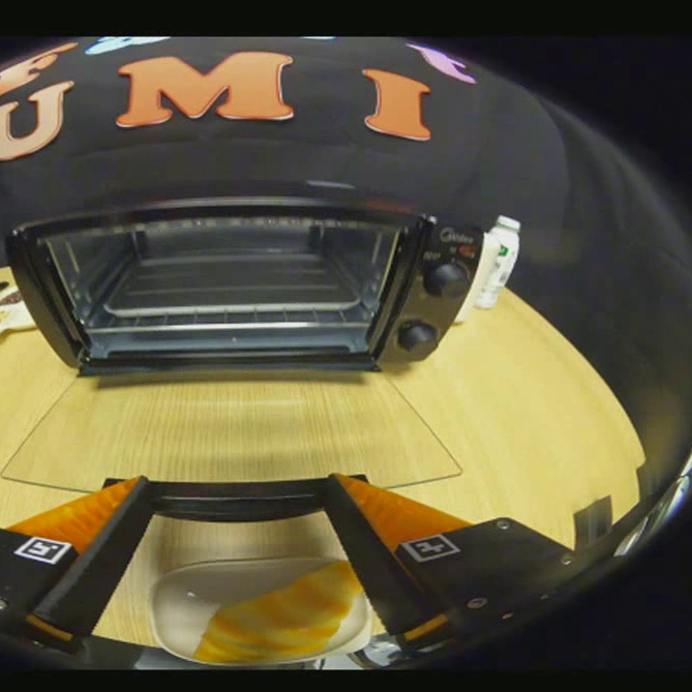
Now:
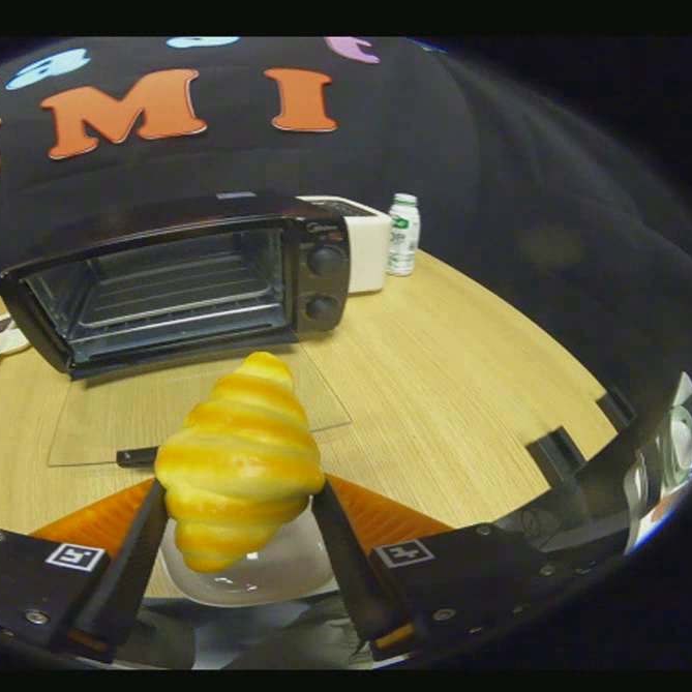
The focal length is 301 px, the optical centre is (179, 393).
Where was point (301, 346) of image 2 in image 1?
[374, 378]
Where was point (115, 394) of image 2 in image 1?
[131, 405]
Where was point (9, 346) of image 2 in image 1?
[20, 320]
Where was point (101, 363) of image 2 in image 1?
[123, 363]
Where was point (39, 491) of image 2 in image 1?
[14, 519]
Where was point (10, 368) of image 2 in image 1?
[13, 348]
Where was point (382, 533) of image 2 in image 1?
on the gripper
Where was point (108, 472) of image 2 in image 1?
hidden
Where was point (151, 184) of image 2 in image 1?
[215, 171]
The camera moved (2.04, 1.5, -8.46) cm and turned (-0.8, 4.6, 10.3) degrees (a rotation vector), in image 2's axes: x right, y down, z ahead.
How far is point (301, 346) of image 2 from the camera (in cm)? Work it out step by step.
Match in image 1: (374, 378)
Lens distortion: too large to triangulate
Estimated depth ≈ 31.1 cm
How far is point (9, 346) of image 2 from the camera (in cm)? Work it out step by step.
Match in image 1: (20, 320)
Lens distortion: too large to triangulate
Estimated depth ≈ 38.6 cm
